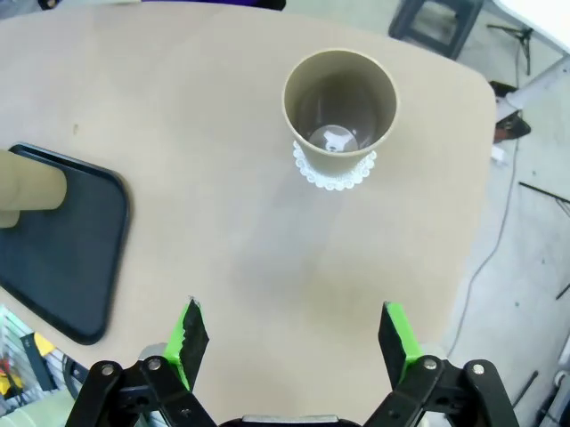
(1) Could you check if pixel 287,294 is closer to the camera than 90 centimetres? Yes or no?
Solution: yes
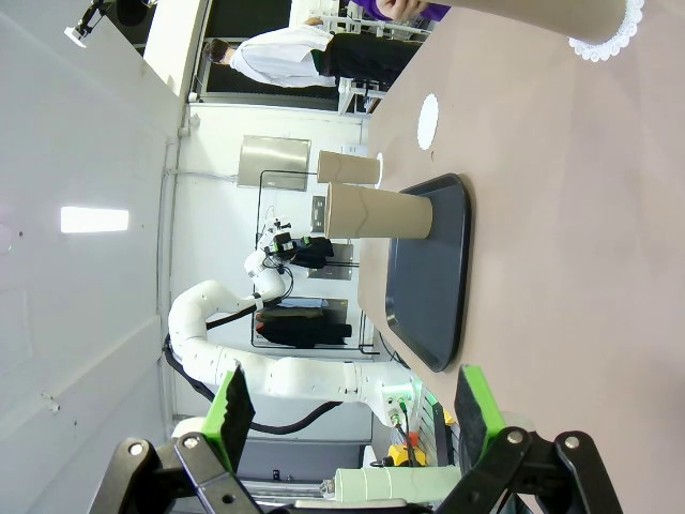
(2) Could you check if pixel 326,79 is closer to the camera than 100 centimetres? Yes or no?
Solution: no
